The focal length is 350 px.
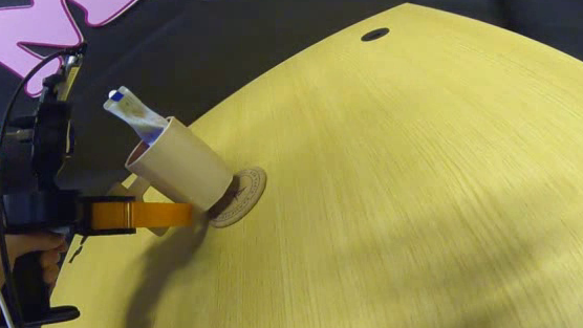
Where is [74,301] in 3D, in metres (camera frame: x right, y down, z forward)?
(-0.432, 0.276, 0.512)

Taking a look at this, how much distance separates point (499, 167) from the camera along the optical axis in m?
0.191

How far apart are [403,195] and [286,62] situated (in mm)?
506

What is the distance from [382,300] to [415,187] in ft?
0.307

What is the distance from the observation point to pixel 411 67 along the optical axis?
0.356 metres

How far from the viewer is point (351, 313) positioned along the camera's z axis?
0.174m

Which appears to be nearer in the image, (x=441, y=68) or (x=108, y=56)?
(x=441, y=68)

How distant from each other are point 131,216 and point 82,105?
48.5cm

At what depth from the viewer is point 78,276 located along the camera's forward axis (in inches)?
23.43

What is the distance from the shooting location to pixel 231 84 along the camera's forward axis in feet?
2.247

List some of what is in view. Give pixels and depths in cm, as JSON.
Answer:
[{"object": "coaster", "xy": [241, 195], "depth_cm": 35.7}, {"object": "desktop", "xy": [444, 235], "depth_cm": 17.9}, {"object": "cup", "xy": [179, 165], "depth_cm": 32.4}]

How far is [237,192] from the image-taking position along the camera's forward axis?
36.9cm

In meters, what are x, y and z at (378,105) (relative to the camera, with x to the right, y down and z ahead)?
(0.086, -0.071, 0.334)

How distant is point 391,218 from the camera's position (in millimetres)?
214

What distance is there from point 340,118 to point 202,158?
5.93 inches

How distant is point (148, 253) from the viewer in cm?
41.7

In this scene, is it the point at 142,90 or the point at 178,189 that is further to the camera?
the point at 142,90
